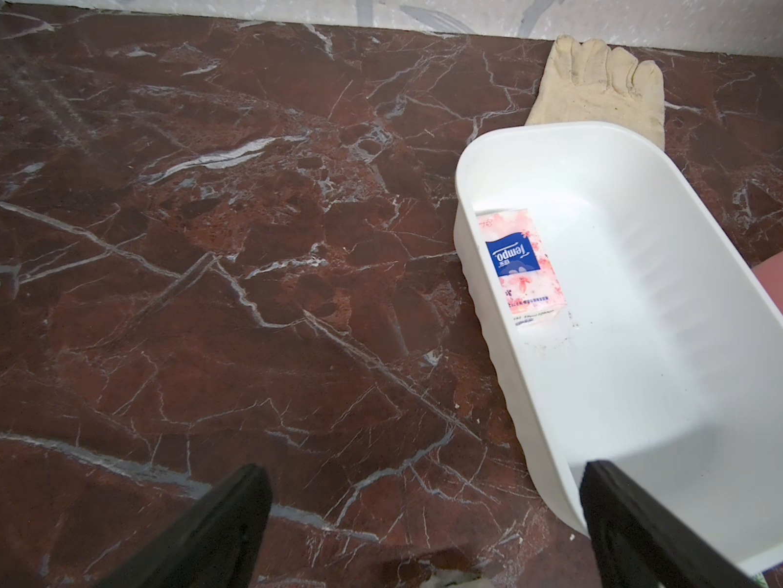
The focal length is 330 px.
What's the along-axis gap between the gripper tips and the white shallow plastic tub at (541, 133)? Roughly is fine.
About 19 cm, forward only.
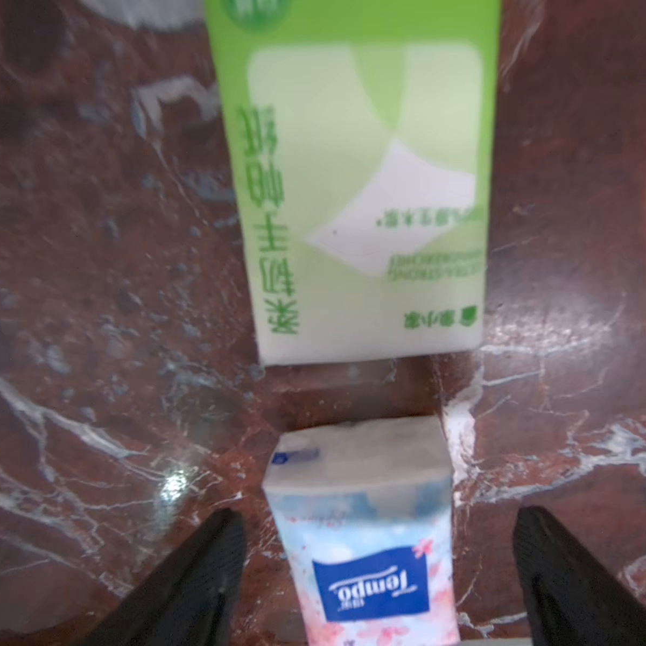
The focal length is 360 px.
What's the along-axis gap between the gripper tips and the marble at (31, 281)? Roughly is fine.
About 3 cm, forward only.
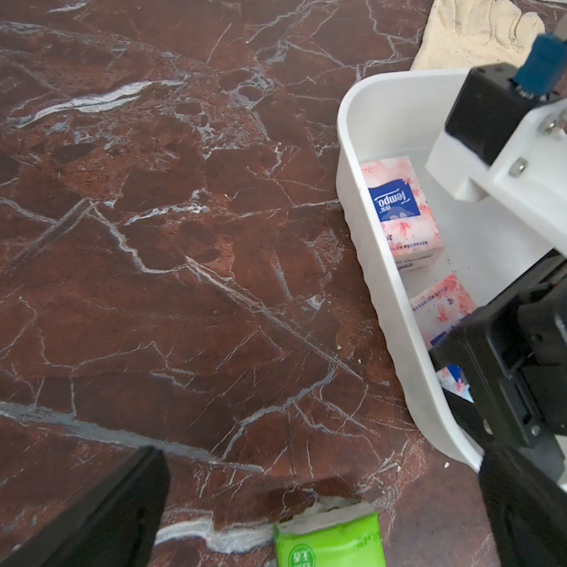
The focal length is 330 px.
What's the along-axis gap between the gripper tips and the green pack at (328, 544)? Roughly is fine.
About 2 cm, forward only.
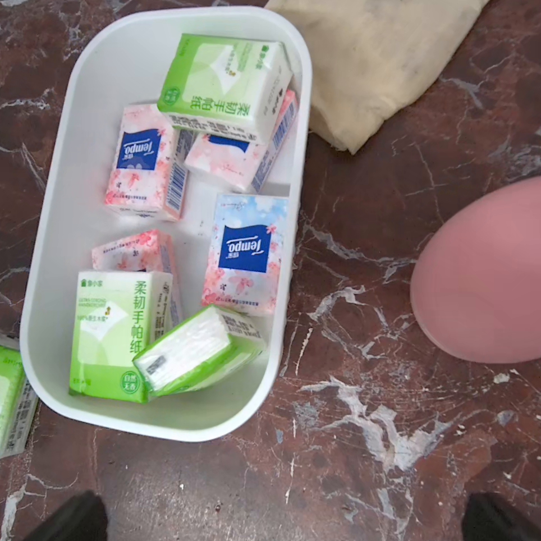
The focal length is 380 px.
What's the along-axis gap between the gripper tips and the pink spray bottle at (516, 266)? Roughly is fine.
About 7 cm, forward only.
